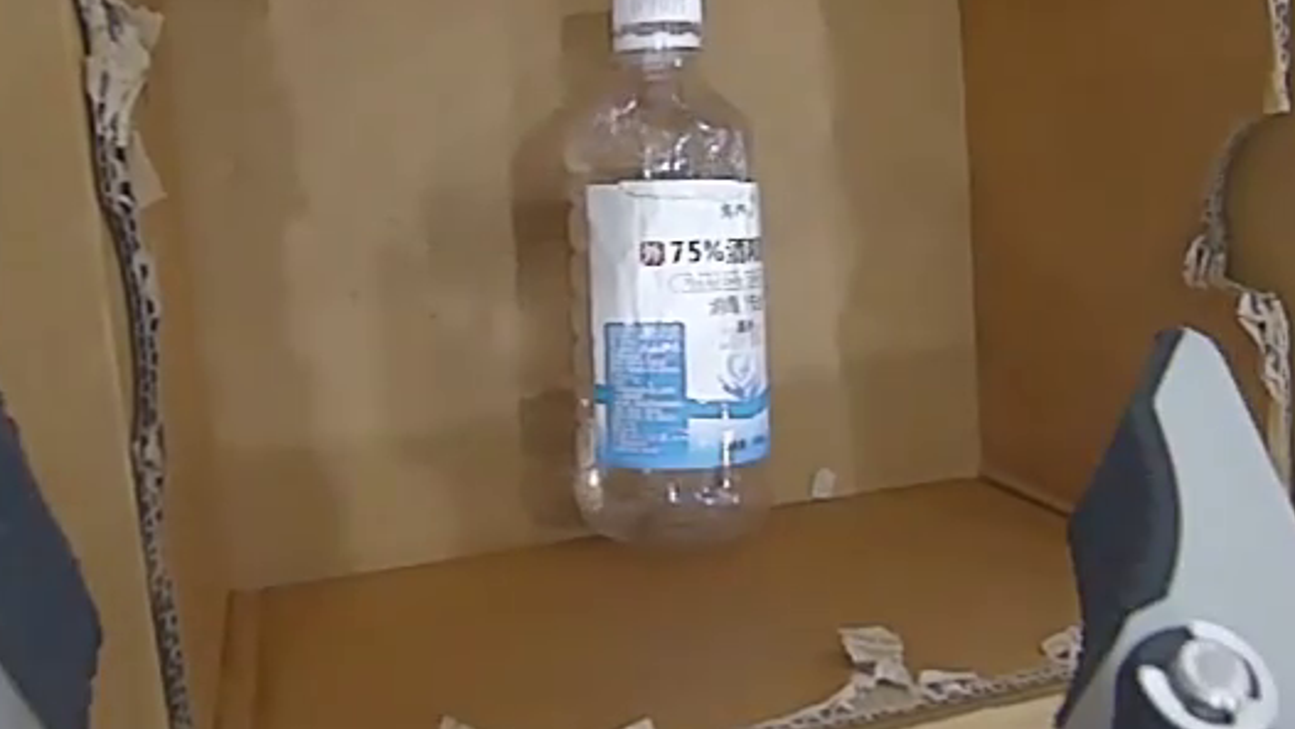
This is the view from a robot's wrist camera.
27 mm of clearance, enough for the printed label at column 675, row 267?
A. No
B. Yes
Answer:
A
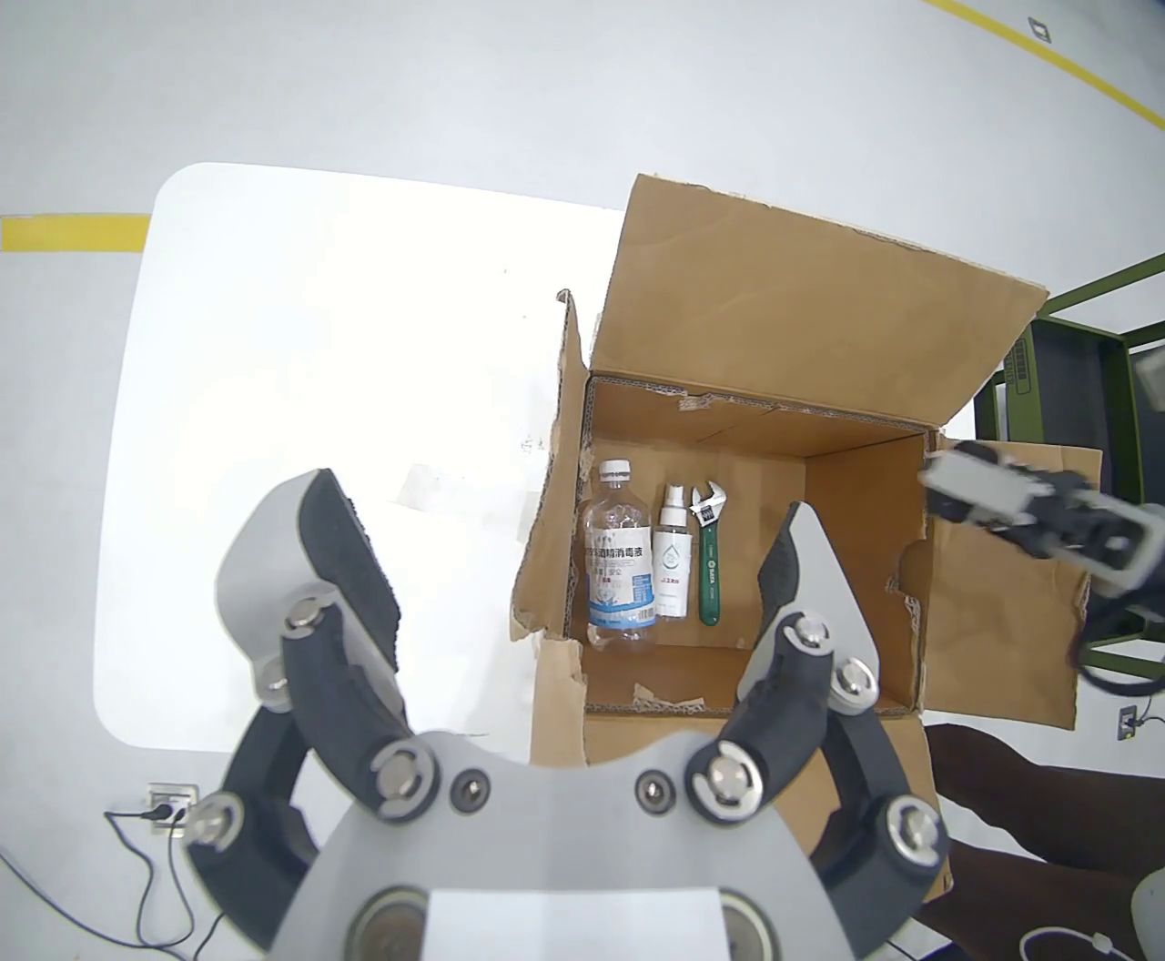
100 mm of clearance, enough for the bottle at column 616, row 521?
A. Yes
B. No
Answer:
A
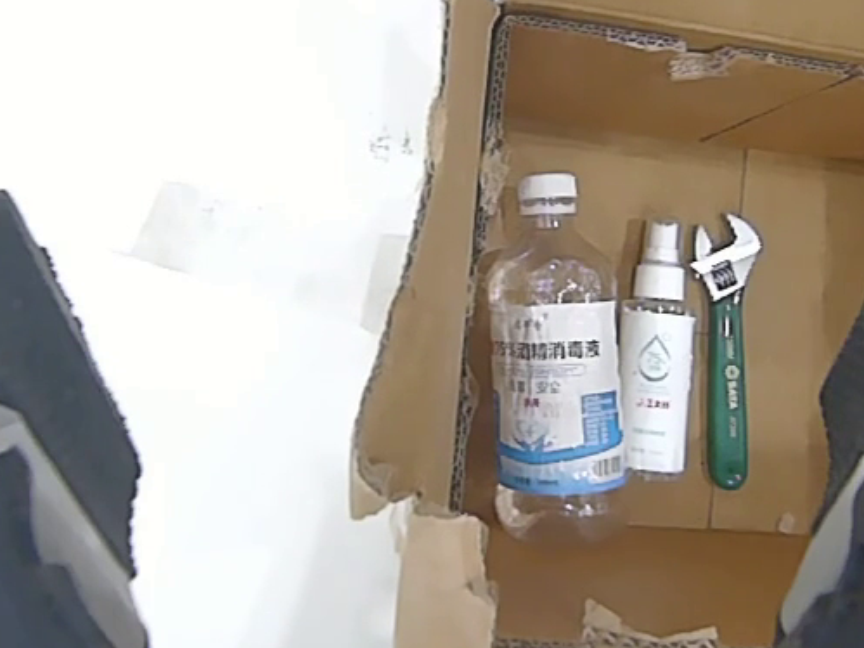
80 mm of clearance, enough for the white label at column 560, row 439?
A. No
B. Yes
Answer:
B
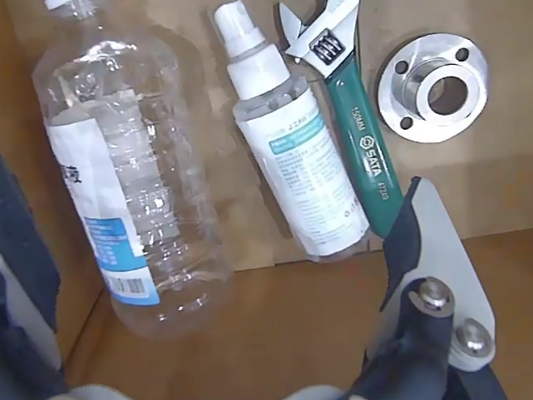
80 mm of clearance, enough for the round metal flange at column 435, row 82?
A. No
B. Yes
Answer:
B
